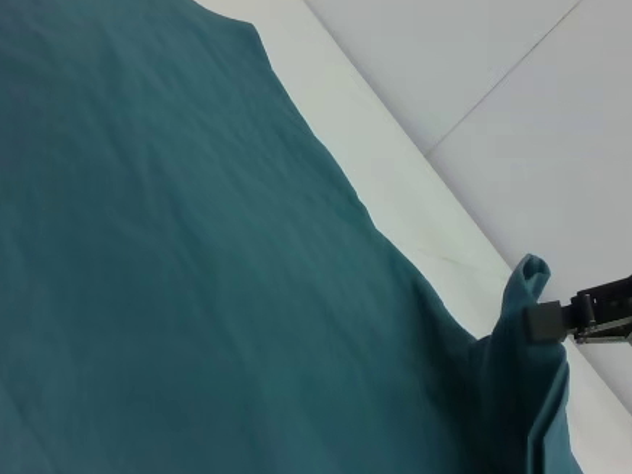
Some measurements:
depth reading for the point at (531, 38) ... 903mm.
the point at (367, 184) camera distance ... 727mm.
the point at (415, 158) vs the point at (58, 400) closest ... The point at (58, 400).
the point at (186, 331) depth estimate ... 370mm.
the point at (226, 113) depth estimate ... 596mm.
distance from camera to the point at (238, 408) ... 357mm.
